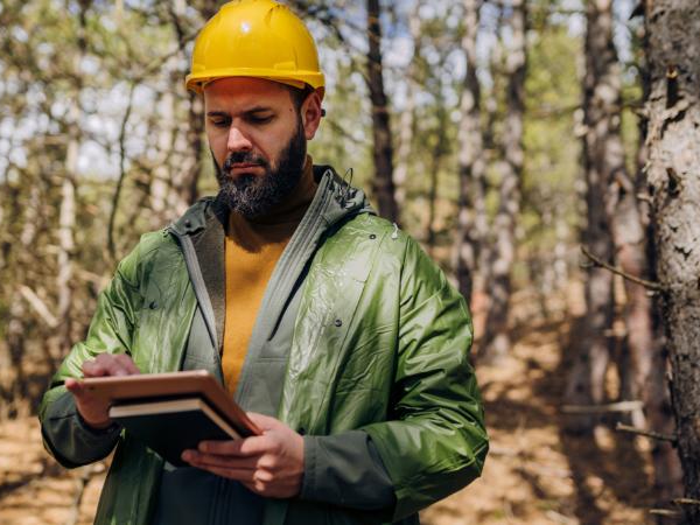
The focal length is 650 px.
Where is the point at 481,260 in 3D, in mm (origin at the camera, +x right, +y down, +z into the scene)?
(3318, -44, 16749)

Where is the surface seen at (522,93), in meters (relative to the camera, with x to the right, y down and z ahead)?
(3.16, -3.10, 12.19)

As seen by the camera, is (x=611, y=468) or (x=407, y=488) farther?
(x=611, y=468)

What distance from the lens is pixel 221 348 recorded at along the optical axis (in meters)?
1.84

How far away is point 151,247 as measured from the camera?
204 cm

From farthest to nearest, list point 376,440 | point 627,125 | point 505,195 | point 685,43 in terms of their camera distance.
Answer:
point 627,125 > point 505,195 > point 685,43 > point 376,440

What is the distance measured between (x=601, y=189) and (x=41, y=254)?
721 centimetres

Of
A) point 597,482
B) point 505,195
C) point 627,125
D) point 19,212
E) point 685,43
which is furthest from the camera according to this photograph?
point 627,125

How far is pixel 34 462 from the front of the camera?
8.37 meters

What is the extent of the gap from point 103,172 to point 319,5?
14.0 metres

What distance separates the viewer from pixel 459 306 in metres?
1.89

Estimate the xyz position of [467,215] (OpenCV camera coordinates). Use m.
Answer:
(2.31, -0.94, 13.07)

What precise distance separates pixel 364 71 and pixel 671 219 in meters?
3.51

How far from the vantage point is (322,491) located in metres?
1.51

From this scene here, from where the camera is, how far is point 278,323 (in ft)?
5.85

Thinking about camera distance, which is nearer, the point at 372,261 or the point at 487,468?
the point at 372,261

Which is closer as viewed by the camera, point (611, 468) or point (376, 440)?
point (376, 440)

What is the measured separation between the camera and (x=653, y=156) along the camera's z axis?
10.7 feet

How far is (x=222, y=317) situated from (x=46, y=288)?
806cm

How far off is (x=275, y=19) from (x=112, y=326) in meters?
1.07

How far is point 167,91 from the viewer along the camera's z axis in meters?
5.62

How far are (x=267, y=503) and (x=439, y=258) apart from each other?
2736cm

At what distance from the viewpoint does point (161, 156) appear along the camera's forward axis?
6.49 meters
